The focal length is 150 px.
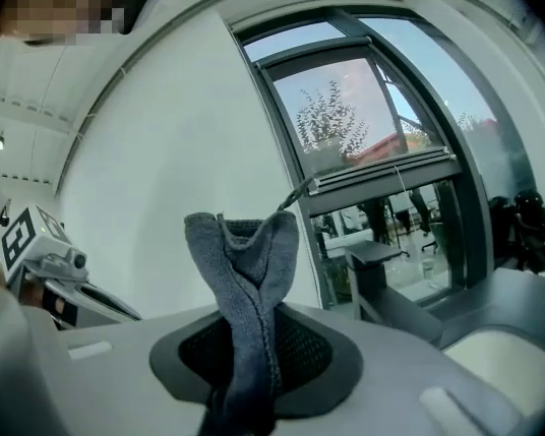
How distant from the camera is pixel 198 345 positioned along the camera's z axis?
0.055 metres

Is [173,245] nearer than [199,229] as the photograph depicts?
No

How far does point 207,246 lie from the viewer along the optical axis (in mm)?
78

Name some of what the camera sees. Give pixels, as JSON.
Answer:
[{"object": "tall window", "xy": [364, 112]}]

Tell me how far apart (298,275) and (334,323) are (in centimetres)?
23.0

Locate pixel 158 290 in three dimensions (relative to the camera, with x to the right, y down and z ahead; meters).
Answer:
(-0.358, 0.227, 0.378)

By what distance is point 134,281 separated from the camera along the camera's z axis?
1.356 ft

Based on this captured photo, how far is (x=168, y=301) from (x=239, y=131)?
20.52 inches

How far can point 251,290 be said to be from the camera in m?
0.082

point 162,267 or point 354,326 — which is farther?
point 162,267

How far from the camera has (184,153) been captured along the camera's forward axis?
390mm

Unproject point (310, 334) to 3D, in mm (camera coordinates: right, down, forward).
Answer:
(19, 56, 62)

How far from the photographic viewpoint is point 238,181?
0.335 m

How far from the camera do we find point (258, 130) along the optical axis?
1.097 feet

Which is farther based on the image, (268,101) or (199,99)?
(268,101)

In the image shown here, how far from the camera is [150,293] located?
0.386 m

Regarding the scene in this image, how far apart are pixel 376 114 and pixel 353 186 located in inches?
17.33

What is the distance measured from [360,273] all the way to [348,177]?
1.472ft
